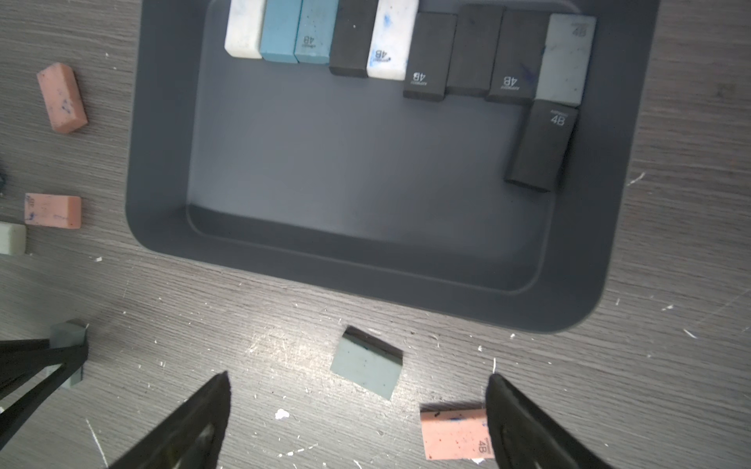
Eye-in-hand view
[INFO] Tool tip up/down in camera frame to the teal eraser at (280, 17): Up
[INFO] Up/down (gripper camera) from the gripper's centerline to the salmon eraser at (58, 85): Up
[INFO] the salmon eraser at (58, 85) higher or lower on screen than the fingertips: Higher
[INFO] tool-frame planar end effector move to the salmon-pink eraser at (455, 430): 2.3 inches right / 3.6 inches down
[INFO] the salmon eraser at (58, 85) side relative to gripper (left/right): Left
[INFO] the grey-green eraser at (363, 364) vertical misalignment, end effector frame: 2.5 inches down
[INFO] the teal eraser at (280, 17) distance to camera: 6.7 inches
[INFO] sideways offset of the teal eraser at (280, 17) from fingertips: 2.2 inches left
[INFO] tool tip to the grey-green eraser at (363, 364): 3.4 inches
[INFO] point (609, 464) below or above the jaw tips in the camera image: Below
